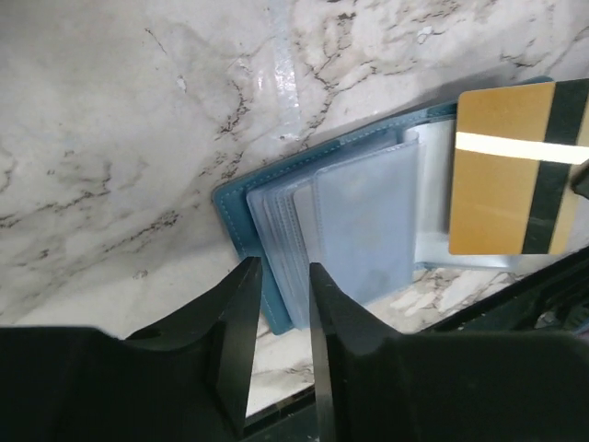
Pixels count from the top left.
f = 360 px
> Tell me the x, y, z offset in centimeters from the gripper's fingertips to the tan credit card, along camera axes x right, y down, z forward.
[10.3, -5.7, 0.4]
